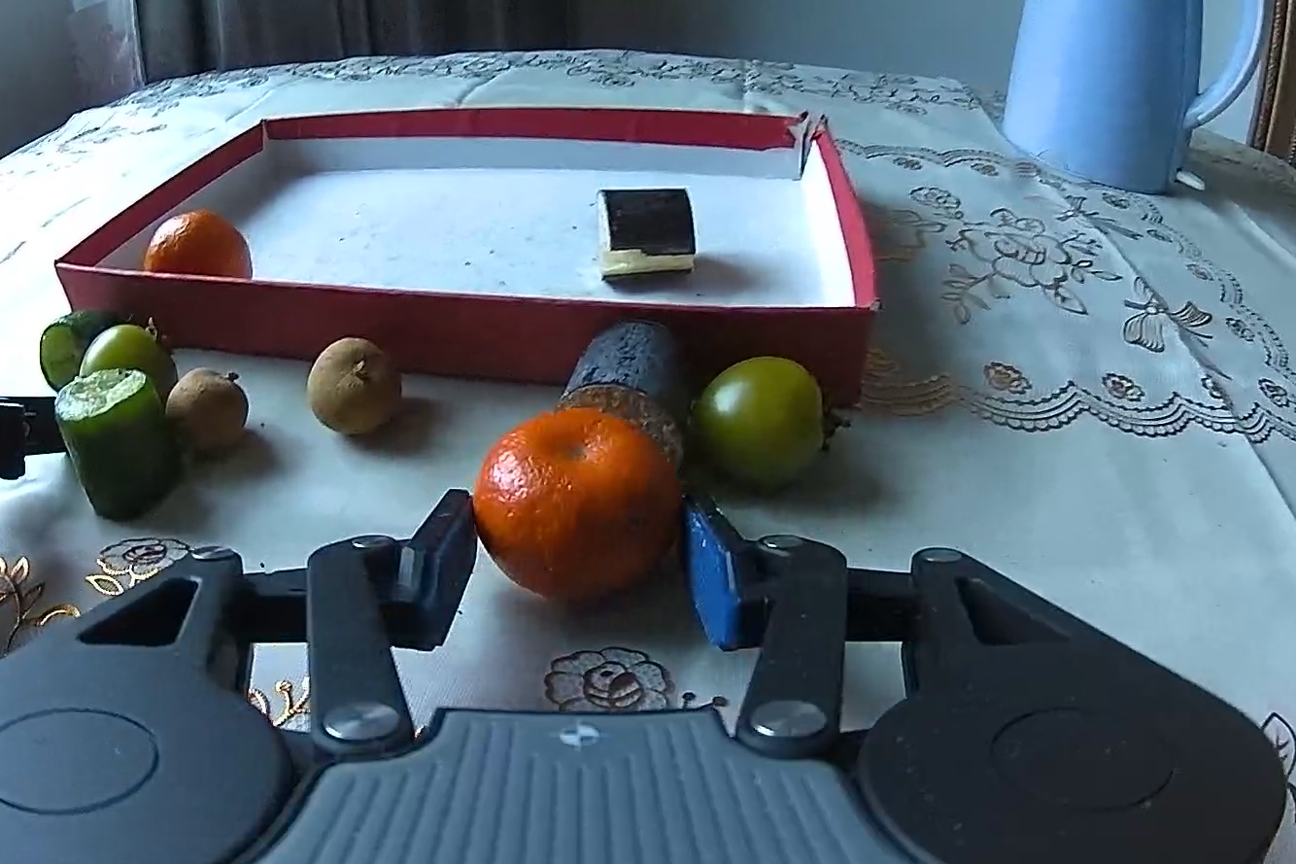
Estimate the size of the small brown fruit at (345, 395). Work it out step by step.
Real span ≈ 2.8 cm
Endpoints: (320, 421), (386, 355)
Apparent span = √((386 - 320)² + (421 - 355)²) = 93 px
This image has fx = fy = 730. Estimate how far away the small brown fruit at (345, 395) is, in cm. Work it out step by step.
Depth = focal length · real span / apparent span = 730 · 2.8 / 93 = 22.0 cm
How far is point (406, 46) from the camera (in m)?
1.07
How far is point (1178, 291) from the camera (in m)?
0.27
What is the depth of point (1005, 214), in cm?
35.0
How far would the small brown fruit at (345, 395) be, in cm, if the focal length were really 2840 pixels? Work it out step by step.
Depth = focal length · real span / apparent span = 2840 · 2.8 / 93 = 85.5 cm
